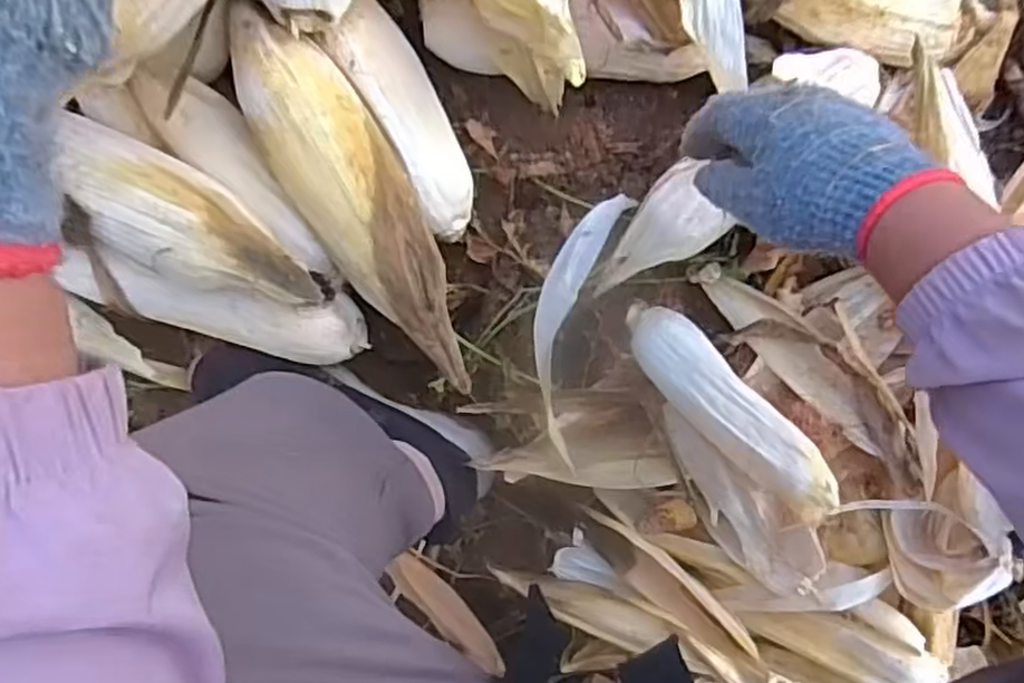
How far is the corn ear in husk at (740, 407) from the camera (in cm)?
61.0
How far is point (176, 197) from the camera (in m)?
0.510
